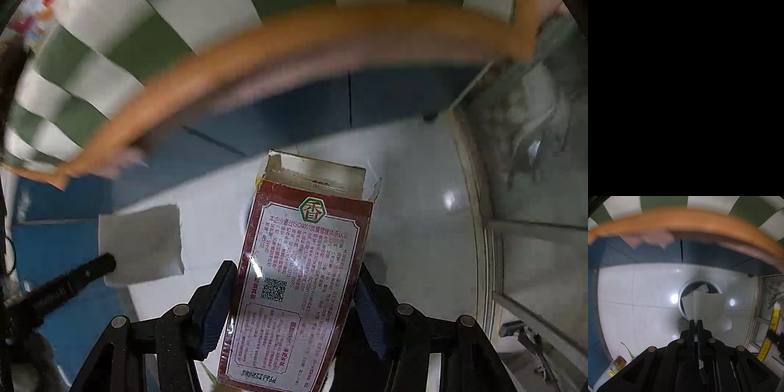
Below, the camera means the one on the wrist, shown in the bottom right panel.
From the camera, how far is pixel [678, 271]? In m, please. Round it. 0.73 m
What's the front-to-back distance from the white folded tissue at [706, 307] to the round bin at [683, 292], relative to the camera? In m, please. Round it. 0.35 m
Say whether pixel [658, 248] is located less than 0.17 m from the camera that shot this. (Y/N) N
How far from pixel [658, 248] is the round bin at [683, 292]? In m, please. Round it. 0.25 m
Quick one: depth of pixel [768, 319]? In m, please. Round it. 0.58 m
